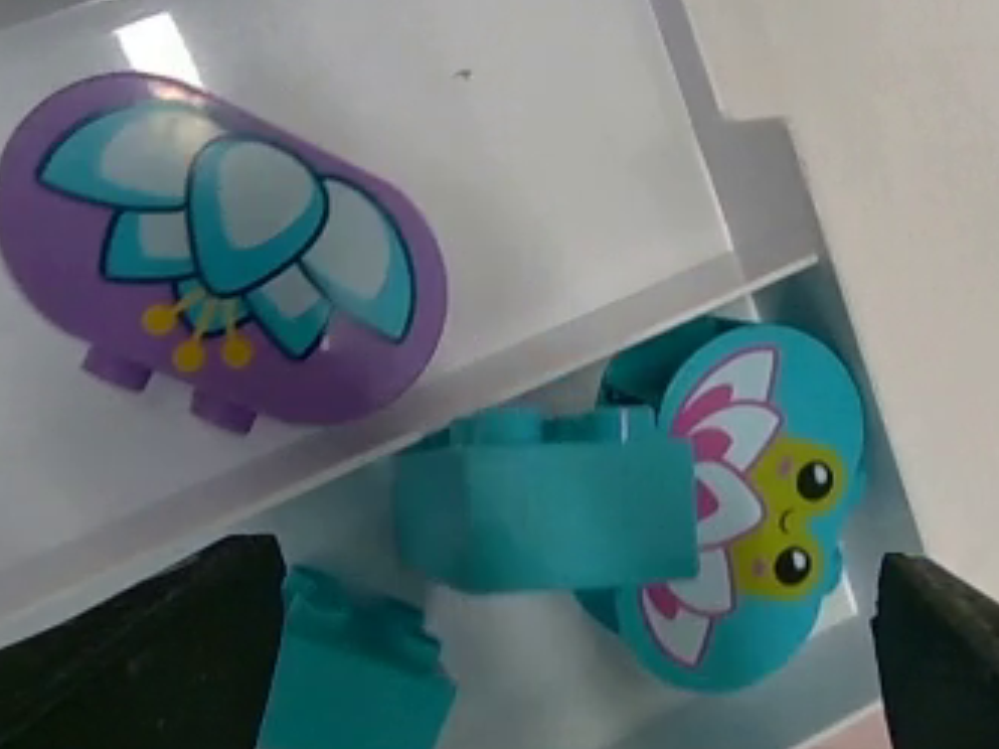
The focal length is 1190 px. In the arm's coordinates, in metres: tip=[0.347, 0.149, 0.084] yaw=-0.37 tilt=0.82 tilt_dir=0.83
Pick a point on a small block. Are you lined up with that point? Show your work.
Small block: pixel (354, 681)
Spot straight below the gripper: (520, 539)
Offset right in the picture ≈ -0.022 m
Offset up in the picture ≈ -0.024 m
Picture right, in the arm's axes = (cos(yaw), sin(yaw)) = (cos(-0.37), sin(-0.37)) = (0.932, -0.362)
Picture up, in the arm's axes = (-sin(yaw), cos(yaw)) = (0.362, 0.932)
Move = offset right · picture right + offset up · picture up = -0.022 · (0.932, -0.362) + (-0.024) · (0.362, 0.932) = (-0.029, -0.014) m
New position = tip + move = (0.347, 0.149) + (-0.029, -0.014) = (0.318, 0.135) m
Length of the move = √((-0.029)² + (-0.014)²) = 0.032 m
Lined up (within 0.02 m)? 0.032 ≥ 0.02, so no
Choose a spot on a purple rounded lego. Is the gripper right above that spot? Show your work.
Purple rounded lego: pixel (221, 252)
Spot straight below the gripper: (520, 539)
Offset right in the picture ≈ -0.038 m
Offset up in the picture ≈ 0.041 m
Picture right, in the arm's axes = (cos(yaw), sin(yaw)) = (cos(-0.37), sin(-0.37)) = (0.932, -0.362)
Picture up, in the arm's axes = (-sin(yaw), cos(yaw)) = (0.362, 0.932)
Move = offset right · picture right + offset up · picture up = -0.038 · (0.932, -0.362) + 0.041 · (0.362, 0.932) = (-0.021, 0.052) m
New position = tip + move = (0.347, 0.149) + (-0.021, 0.052) = (0.326, 0.201) m
Length of the move = √((-0.021)² + 0.052²) = 0.056 m
Lined up (within 0.02 m)? 0.056 ≥ 0.02, so no
